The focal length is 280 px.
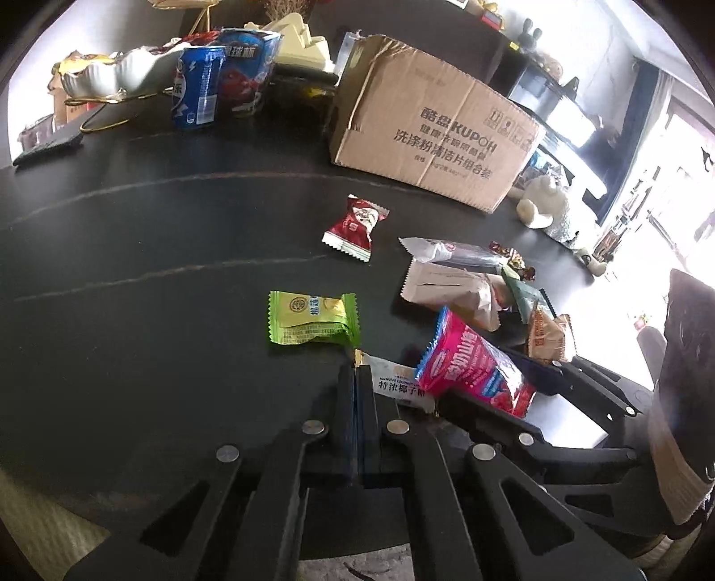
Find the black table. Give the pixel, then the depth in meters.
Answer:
(133, 250), 0.130 meters

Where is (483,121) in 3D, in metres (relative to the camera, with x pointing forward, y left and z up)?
(0.222, -0.138, 0.194)

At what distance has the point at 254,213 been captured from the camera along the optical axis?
185 mm

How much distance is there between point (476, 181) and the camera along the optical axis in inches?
11.41

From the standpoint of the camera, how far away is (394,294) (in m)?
0.180

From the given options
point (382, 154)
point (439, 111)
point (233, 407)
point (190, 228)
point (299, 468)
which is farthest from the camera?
point (382, 154)

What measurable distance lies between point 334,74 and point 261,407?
0.459 m

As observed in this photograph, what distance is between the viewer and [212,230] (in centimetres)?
16.2

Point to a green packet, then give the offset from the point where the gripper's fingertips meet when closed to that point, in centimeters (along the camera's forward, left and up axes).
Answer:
(312, 318), offset (0.5, 2.0, 2.8)

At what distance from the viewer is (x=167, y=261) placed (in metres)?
0.136

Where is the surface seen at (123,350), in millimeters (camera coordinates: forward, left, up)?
(98, 113, -23)

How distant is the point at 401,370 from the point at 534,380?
8.8 cm

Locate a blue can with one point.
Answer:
(197,87)

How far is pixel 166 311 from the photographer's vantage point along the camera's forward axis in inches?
4.67

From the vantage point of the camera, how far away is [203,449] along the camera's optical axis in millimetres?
90

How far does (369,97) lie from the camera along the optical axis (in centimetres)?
20.2

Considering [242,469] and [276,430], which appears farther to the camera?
[276,430]

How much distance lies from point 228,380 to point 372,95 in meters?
0.254

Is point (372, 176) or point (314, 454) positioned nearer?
point (314, 454)

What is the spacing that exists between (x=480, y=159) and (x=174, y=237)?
0.314 metres
